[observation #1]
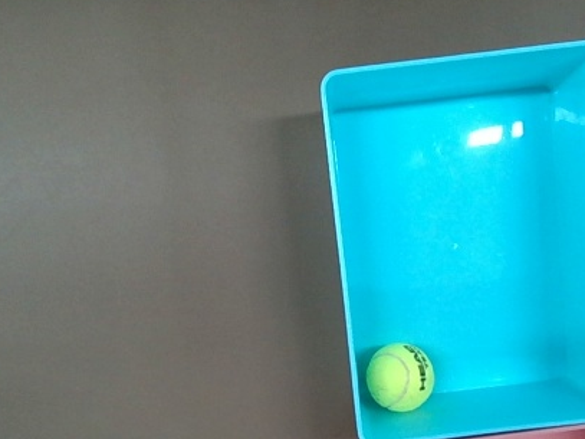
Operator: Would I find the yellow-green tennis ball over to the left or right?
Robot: right
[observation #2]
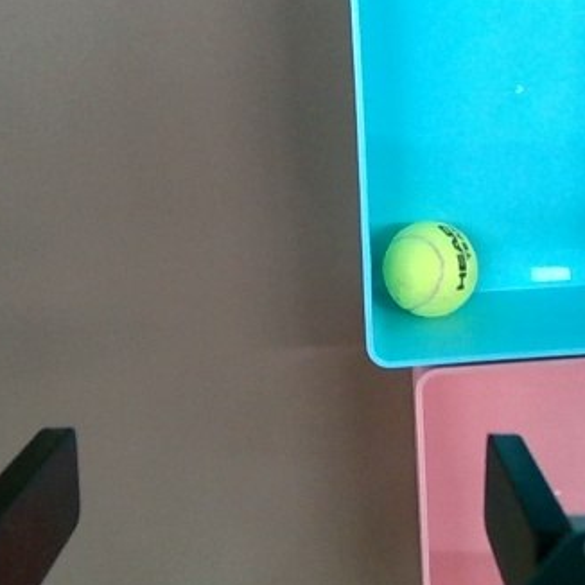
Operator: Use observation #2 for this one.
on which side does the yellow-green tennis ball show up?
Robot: right
